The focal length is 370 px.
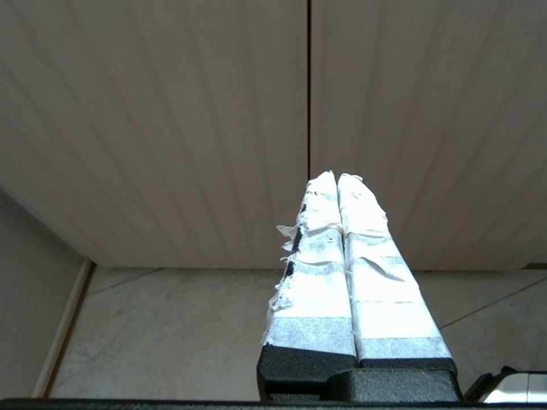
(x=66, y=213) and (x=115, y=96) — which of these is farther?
(x=66, y=213)

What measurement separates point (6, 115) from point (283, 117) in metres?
0.295

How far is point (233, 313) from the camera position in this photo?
0.744 m

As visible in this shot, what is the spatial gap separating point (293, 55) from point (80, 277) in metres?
0.663

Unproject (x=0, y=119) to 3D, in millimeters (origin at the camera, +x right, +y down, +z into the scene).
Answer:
(-292, -92, 426)

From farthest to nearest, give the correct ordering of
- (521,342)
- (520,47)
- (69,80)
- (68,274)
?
(68,274), (521,342), (69,80), (520,47)

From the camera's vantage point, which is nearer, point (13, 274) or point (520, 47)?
point (520, 47)

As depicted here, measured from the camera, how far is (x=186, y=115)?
39.7cm

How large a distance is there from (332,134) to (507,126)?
0.188 metres

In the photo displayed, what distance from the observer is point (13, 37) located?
0.337m

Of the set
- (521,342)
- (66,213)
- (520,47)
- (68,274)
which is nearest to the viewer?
(520,47)

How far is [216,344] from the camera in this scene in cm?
71.3

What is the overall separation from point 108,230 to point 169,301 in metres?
0.213

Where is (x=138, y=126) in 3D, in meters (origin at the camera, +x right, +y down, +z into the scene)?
(-0.144, -0.085, 0.416)

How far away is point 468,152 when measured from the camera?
0.417 m

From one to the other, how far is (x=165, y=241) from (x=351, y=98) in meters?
0.427

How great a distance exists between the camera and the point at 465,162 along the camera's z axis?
0.431m

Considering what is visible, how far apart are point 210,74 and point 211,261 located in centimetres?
43.6

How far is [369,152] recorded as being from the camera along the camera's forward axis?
1.405 feet

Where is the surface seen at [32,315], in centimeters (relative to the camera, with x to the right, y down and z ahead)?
(-40.6, 18.8, 66.1)

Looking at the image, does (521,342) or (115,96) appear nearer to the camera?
(115,96)

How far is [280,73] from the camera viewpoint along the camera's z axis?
1.124ft

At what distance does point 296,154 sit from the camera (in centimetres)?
43.8
